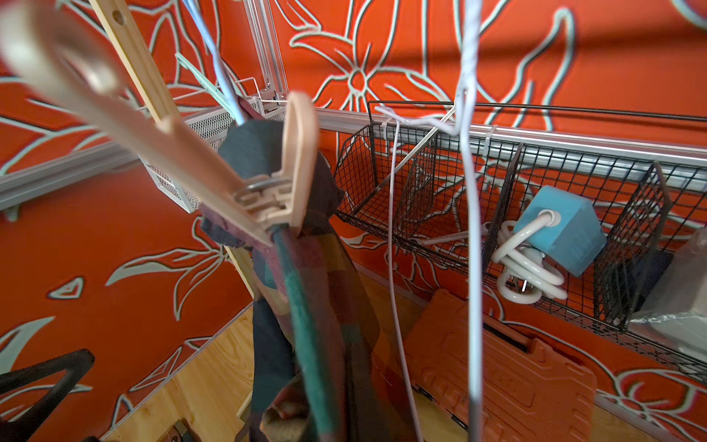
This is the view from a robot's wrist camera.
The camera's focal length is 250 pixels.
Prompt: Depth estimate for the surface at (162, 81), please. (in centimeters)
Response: It's roughly 26.3 cm from the lens.

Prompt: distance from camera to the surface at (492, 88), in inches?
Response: Depth: 12.5 in.

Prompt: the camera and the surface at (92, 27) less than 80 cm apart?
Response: Yep.

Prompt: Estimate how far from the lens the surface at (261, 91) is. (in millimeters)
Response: About 540 mm from the camera.

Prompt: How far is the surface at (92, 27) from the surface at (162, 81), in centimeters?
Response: It's about 21.4 cm.

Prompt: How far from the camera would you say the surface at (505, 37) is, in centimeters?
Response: It's 28.6 cm away.

